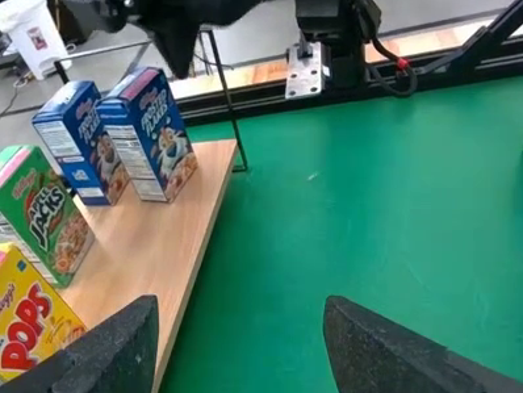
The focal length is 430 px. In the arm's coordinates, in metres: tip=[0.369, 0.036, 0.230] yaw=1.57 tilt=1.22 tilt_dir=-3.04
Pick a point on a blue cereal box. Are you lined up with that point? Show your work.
Blue cereal box: pixel (139, 115)
Where the gripper would land, going straight down: below the picture
Error right in the picture ≈ -0.092 m
Error up in the picture ≈ 0.312 m
Picture right, in the arm's axes = (cos(yaw), sin(yaw)) = (cos(1.57), sin(1.57)) = (0.001, 1.000)
Picture up, in the arm's axes = (-sin(yaw), cos(yaw)) = (-1.000, 0.001)
Move = error right * picture right + error up * picture up = -0.092 * (0.001, 1.000) + 0.312 * (-1.000, 0.001) = (-0.312, -0.092) m
Target = tip + move = (0.369, 0.036) + (-0.312, -0.092) = (0.057, -0.056) m
Distance to move = sqrt((-0.312)^2 + (-0.092)^2) = 0.325 m
Lined up (within 0.02 m)? 0.325 >= 0.02, so no
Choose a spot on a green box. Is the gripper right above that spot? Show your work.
Green box: pixel (17, 201)
Where the gripper would land, going straight down: below the picture
Error right in the picture ≈ -0.197 m
Error up in the picture ≈ 0.225 m
Picture right, in the arm's axes = (cos(yaw), sin(yaw)) = (cos(1.57), sin(1.57)) = (0.001, 1.000)
Picture up, in the arm's axes = (-sin(yaw), cos(yaw)) = (-1.000, 0.001)
Move = error right * picture right + error up * picture up = -0.197 * (0.001, 1.000) + 0.225 * (-1.000, 0.001) = (-0.225, -0.197) m
Target = tip + move = (0.369, 0.036) + (-0.225, -0.197) = (0.144, -0.161) m
Distance to move = sqrt((-0.225)^2 + (-0.197)^2) = 0.299 m
Lined up (within 0.02 m)? 0.299 >= 0.02, so no
